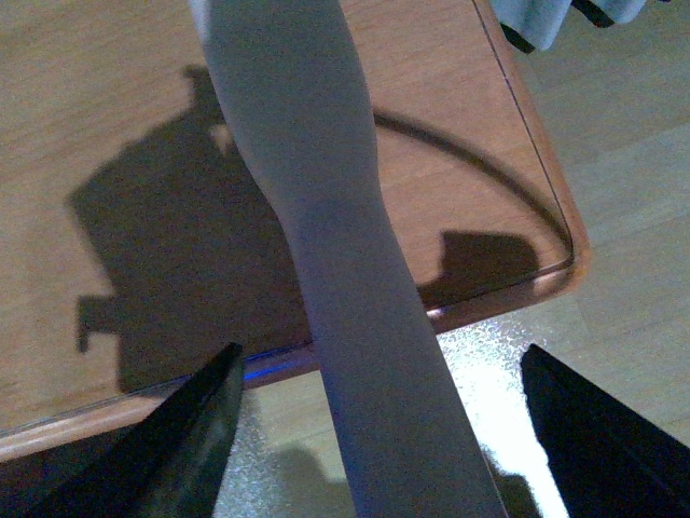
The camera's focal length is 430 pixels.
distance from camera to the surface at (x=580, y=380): 3.3 in.
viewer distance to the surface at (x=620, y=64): 24.9 in.
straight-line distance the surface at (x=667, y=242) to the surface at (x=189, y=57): 26.3 in.
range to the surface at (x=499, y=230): 5.7 in.
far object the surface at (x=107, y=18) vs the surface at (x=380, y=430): The surface at (x=107, y=18).
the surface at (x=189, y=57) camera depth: 7.0 in.
